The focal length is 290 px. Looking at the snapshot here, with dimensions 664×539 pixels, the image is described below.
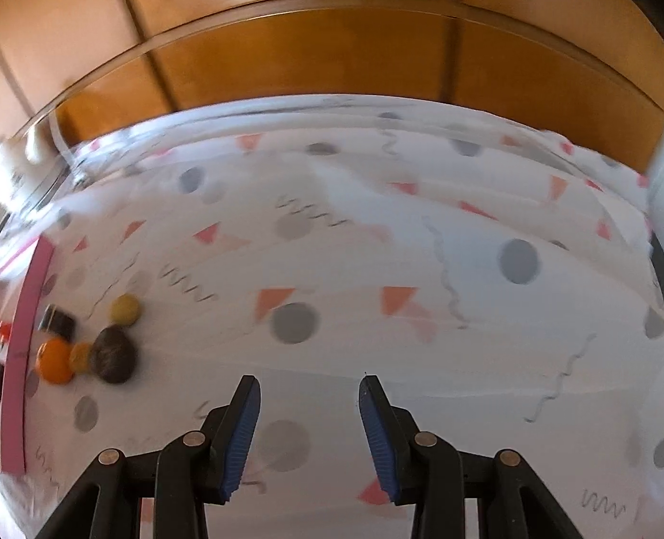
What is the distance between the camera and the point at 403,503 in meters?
0.057

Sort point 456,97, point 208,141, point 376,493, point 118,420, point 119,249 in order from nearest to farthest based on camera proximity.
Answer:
point 376,493, point 118,420, point 119,249, point 208,141, point 456,97

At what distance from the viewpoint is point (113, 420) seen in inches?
5.86

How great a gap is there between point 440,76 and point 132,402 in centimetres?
44.8

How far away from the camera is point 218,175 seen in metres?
0.277

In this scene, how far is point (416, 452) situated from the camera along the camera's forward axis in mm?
67

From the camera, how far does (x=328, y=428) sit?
5.89 inches

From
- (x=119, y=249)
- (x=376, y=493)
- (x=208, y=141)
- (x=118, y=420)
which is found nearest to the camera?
(x=376, y=493)

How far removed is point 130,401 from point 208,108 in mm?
374

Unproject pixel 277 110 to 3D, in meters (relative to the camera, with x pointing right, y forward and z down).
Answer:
(-0.065, 0.332, -0.206)

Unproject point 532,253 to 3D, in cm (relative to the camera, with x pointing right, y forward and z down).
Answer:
(13.7, 16.7, -1.5)

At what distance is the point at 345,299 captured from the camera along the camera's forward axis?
0.197 metres

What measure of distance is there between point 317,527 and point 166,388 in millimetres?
134

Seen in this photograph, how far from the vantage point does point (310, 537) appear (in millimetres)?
111

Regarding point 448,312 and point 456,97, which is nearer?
point 448,312

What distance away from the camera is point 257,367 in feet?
0.567

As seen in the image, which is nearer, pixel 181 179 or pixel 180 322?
pixel 180 322

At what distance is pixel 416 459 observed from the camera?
6.6 cm

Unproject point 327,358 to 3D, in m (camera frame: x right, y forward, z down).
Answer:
(-0.002, 0.174, 0.054)

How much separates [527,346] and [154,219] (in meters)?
0.348

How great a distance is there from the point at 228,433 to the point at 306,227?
184mm

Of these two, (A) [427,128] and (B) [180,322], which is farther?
(A) [427,128]

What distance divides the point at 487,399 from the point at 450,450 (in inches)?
4.28
